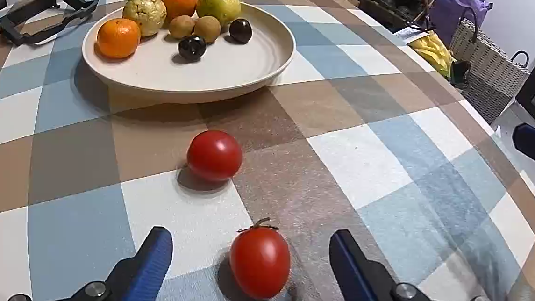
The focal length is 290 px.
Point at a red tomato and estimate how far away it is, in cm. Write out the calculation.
Location: (214, 155)
Edges: (189, 147), (241, 164)
Size in pixels = sqrt((241 - 189)**2 + (164 - 147)**2) = 55 px
Physical size ~ 3.1 cm
Depth = focal length * physical size / size in pixels = 290 * 3.1 / 55 = 16.3 cm
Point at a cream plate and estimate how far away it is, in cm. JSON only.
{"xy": [232, 69], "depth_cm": 25.2}
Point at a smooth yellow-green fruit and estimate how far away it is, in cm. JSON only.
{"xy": [219, 1], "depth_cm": 26.6}
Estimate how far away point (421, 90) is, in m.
0.302
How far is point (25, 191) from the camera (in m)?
0.145
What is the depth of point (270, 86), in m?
0.248
